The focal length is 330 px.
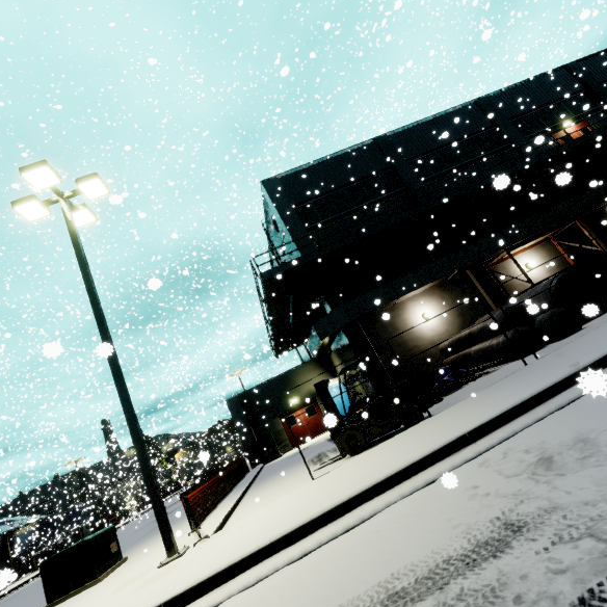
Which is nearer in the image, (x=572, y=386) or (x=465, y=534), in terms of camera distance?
(x=465, y=534)

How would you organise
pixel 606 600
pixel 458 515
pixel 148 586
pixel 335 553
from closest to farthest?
pixel 606 600 → pixel 458 515 → pixel 335 553 → pixel 148 586

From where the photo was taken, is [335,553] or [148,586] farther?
[148,586]

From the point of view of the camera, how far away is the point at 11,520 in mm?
44828

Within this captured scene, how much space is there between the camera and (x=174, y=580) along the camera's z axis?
199 inches

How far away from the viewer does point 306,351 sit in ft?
111

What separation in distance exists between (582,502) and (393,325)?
15.4m

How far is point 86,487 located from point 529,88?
77186mm

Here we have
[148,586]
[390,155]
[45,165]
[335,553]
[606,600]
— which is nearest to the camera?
[606,600]

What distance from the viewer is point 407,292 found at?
17092mm

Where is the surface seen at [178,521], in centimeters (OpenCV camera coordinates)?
(-501, 872, 1289)

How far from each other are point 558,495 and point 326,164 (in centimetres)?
2131

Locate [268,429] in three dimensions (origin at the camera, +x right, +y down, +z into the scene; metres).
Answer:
(-2.49, 8.99, 23.22)

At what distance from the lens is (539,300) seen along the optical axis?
12.9 metres

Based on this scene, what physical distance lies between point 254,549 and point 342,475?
242cm

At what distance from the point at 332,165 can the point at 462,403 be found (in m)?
17.7

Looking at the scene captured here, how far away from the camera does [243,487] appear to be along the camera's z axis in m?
13.0

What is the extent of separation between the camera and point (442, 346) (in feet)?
55.9

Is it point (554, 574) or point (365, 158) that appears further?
point (365, 158)

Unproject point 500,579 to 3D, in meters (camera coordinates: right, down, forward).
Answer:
(1.36, 1.91, 2.29)

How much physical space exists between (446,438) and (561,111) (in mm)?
28616

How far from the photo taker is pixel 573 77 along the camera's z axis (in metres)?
24.9

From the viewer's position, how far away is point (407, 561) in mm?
3018
